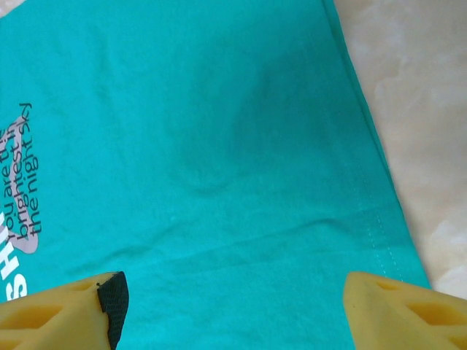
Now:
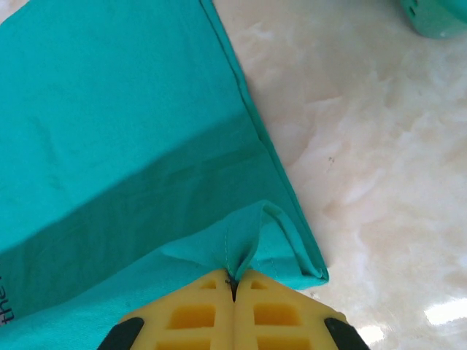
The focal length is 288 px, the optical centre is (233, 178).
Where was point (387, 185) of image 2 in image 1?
out of view
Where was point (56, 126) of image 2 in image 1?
[167, 118]
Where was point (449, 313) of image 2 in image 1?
out of view
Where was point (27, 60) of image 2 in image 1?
[151, 36]
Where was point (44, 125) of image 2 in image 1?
[153, 114]
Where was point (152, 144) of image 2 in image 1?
[287, 169]
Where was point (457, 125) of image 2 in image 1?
out of view
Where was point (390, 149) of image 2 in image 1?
out of view
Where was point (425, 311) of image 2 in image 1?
out of view
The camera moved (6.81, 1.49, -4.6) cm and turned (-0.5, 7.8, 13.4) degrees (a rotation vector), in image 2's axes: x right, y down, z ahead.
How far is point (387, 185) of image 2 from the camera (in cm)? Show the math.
Match in image 1: out of view, so can't triangulate
Estimated depth ≈ 17.1 cm
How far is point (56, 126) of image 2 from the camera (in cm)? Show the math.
Match in image 1: (167, 118)
Lens distortion: small
Corrected for the turn = (167, 118) rotated by (0.5, -7.8, -13.4) degrees = (111, 135)
Disparity in x = 111 - 56 = 55 px
Pixels from centre = 111 - 233 = -122 px
Depth = (focal length · move right - pixels from centre · move ahead) / disparity = (288 · 6.81 - (-122) · (-4.6)) / 55 = (1961.28 - 561.2) / 55 = 1400.08 / 55 = 25.5 cm
